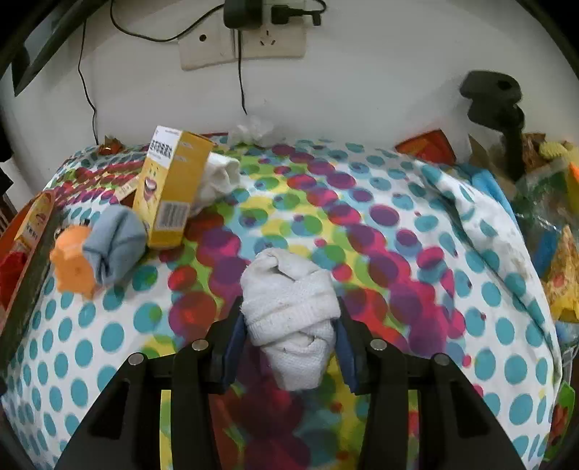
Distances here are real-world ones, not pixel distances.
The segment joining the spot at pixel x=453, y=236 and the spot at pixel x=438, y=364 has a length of 0.142 m.
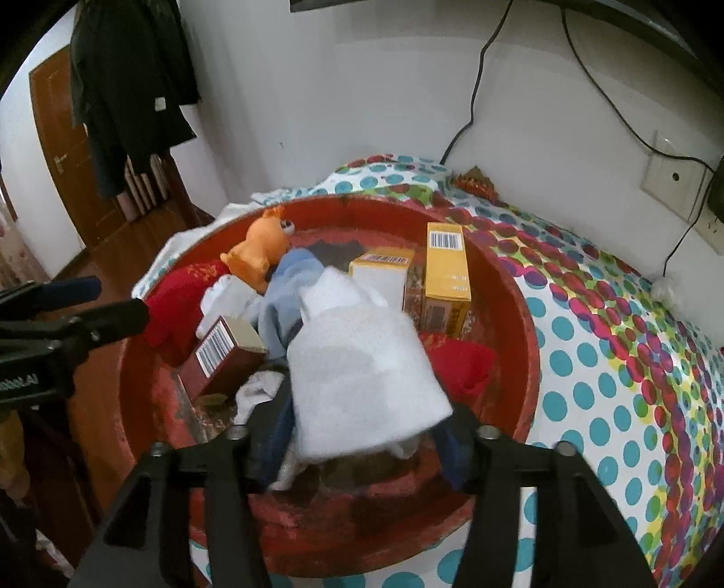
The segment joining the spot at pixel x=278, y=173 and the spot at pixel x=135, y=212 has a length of 2.120 m.
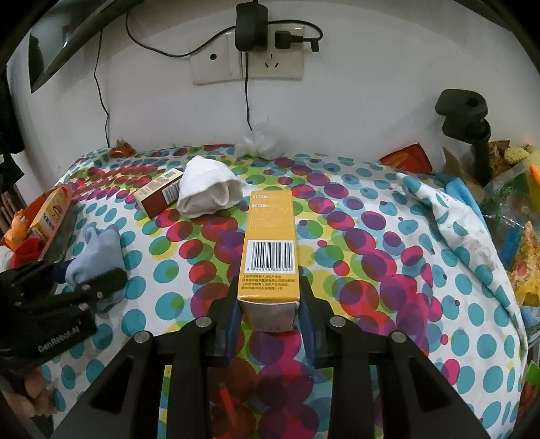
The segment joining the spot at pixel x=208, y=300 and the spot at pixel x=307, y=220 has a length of 0.117 m.
